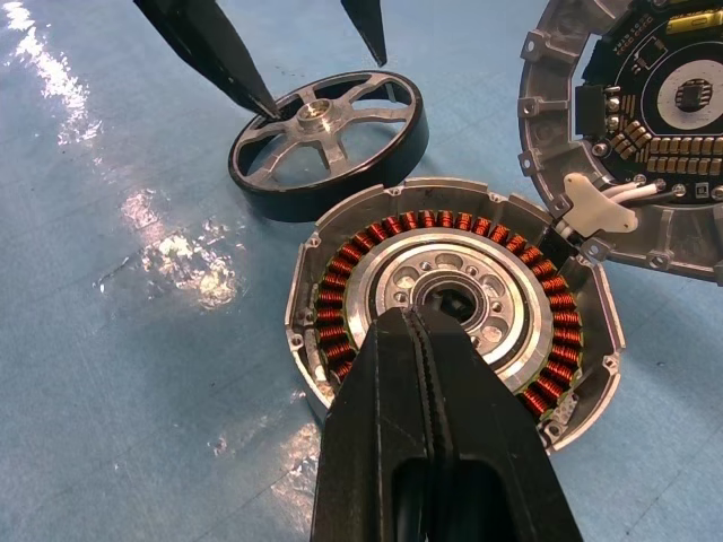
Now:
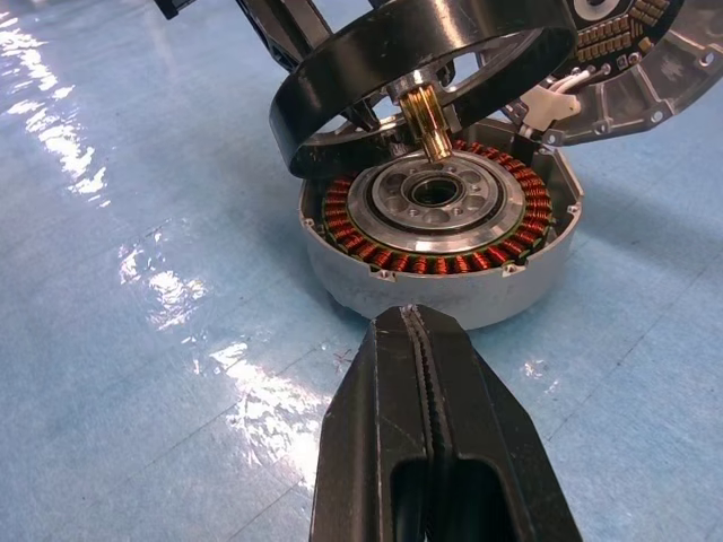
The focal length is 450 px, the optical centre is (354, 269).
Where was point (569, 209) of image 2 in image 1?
[605, 360]
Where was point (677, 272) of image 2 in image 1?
[702, 412]
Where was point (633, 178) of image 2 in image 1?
hidden
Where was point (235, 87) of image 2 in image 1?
hidden
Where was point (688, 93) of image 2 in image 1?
out of view
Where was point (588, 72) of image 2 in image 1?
[655, 187]
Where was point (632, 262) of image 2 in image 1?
[654, 391]
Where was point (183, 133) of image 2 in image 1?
[157, 124]
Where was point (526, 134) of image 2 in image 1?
[564, 234]
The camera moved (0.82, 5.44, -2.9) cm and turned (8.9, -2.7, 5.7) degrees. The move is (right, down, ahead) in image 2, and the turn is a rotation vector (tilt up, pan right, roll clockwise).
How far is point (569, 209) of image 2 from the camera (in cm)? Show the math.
Same point in image 1: (605, 360)
Lens distortion: small
Corrected for the turn = (605, 360) rotated by (-8.9, 2.7, -5.7) degrees = (657, 411)
Shift in y = 411 - 209 = 202 px
Pixels from centre = 411 - 269 = 142 px
Depth = (focal length × move down - pixels from centre × move ahead) / shift = (450 × 5.44 - 142 × (-2.9)) / 202 = (2448 - (-411.8)) / 202 = 2859.8 / 202 = 14.2 cm
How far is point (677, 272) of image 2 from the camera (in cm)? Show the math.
Same point in image 1: (702, 412)
Lens distortion: small
Corrected for the turn = (702, 412) rotated by (-8.9, 2.7, -5.7) degrees = (778, 460)
Shift in y = 460 - 272 = 188 px
Pixels from centre = 460 - 269 = 191 px
Depth = (focal length × move down - pixels from centre × move ahead) / shift = (450 × 5.44 - 191 × (-2.9)) / 188 = (2448 - (-553.9)) / 188 = 3001.9 / 188 = 16.0 cm
